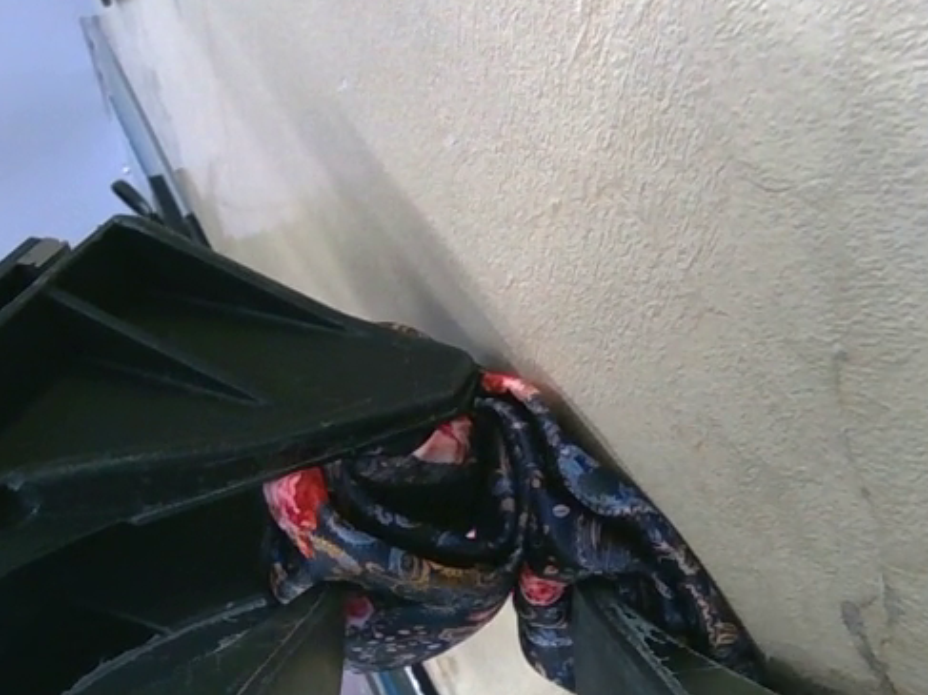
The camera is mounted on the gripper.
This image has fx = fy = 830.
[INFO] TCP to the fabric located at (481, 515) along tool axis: 1 centimeter
